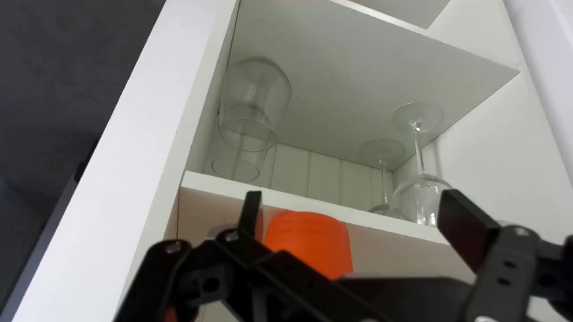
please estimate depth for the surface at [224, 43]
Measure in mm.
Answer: 300 millimetres
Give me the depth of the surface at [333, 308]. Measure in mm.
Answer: 74 millimetres
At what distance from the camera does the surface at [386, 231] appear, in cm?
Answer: 24.2 centimetres
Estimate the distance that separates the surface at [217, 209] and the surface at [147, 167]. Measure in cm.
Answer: 35.0 centimetres
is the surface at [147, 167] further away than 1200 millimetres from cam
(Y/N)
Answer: N
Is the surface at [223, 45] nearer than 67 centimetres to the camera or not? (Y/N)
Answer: Y
